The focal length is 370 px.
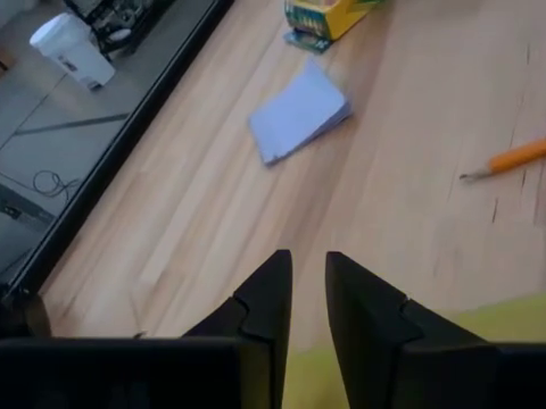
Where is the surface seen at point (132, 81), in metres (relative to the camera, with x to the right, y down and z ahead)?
(-1.150, -1.012, 3.041)

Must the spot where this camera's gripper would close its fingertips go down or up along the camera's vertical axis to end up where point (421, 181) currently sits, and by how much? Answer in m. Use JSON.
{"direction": "up", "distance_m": 0.034}

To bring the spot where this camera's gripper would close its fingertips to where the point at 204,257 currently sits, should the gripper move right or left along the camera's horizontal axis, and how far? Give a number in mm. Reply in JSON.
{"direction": "left", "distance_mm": 60}

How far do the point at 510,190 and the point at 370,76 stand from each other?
5.79 inches

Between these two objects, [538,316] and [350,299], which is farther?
[538,316]

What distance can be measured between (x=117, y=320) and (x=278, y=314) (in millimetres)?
236

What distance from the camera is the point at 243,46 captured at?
0.433m

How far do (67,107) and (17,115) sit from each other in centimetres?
54.2

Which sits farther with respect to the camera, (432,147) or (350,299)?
(432,147)

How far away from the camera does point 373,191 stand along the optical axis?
220 mm

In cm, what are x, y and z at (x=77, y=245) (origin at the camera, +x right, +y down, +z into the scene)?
(-18.6, 4.0, 35.3)

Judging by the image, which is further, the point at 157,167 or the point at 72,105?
the point at 72,105

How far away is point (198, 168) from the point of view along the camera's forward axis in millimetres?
329

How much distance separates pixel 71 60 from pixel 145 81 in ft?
2.460

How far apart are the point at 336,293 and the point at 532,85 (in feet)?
0.653

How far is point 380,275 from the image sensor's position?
18.8 centimetres

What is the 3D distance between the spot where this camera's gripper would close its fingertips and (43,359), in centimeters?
8.2

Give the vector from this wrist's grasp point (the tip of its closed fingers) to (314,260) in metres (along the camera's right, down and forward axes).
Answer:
(0.012, 0.012, 0.104)

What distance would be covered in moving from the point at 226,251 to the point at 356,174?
0.100m

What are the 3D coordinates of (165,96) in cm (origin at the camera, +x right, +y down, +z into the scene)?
(-13.0, -13.1, 44.8)

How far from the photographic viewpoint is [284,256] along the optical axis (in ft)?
0.329

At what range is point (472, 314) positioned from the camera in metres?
0.157

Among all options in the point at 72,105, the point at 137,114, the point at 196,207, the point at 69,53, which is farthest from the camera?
the point at 72,105

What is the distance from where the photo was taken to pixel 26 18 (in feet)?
12.373

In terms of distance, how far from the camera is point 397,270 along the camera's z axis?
0.606 feet

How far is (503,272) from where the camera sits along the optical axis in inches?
6.31

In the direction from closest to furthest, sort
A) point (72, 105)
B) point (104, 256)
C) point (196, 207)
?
point (196, 207) → point (104, 256) → point (72, 105)
